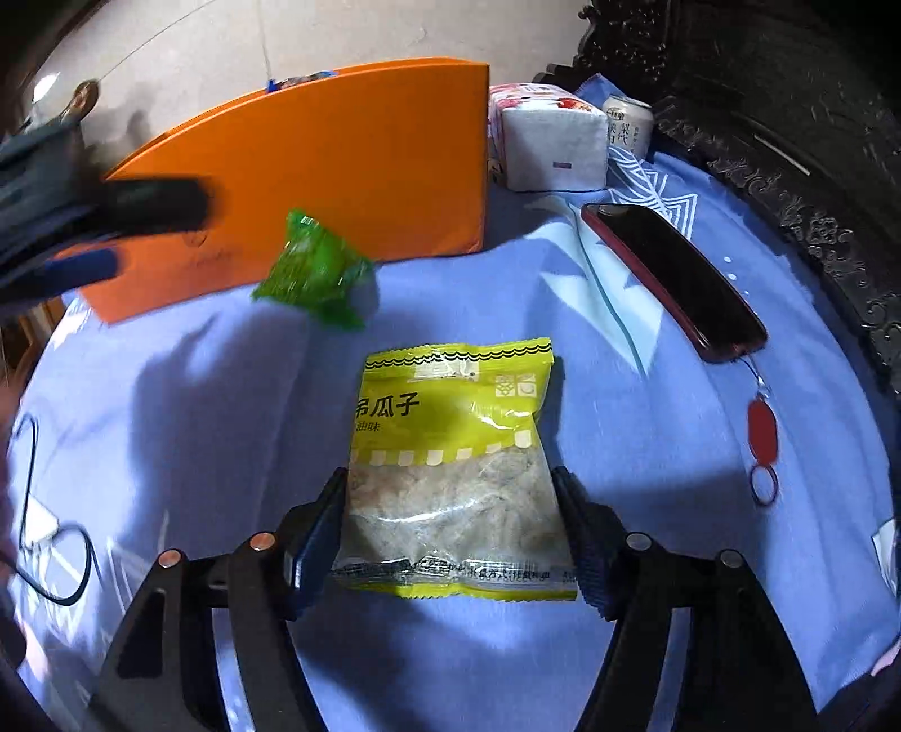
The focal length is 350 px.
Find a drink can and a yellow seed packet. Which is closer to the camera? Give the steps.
Drink can: at (628, 124), depth: about 27.4 cm
Yellow seed packet: at (456, 462), depth: about 10.8 cm
Depths: 10.8 < 27.4
Answer: yellow seed packet
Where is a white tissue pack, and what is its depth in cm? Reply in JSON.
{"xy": [552, 141], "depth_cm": 21.6}
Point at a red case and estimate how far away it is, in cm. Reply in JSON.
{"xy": [676, 276], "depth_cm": 18.7}
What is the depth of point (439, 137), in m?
0.137
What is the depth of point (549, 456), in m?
0.128
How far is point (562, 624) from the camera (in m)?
0.091
